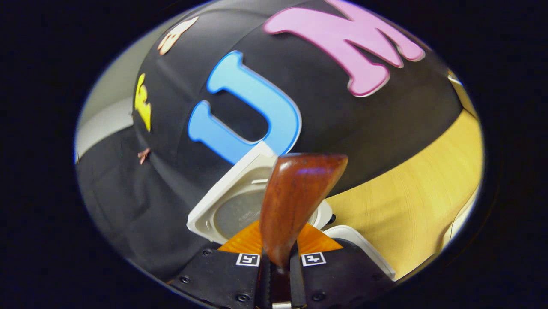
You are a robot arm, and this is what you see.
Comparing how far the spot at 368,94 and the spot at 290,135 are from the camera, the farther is the spot at 290,135.
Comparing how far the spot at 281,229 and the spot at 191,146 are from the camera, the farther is the spot at 191,146.
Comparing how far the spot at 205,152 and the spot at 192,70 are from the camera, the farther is the spot at 205,152.
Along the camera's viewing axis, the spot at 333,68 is two hundred millimetres out.
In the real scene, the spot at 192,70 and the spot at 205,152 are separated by three hundred twelve millimetres, point to point.
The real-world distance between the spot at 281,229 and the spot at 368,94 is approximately three hundred twenty millimetres.
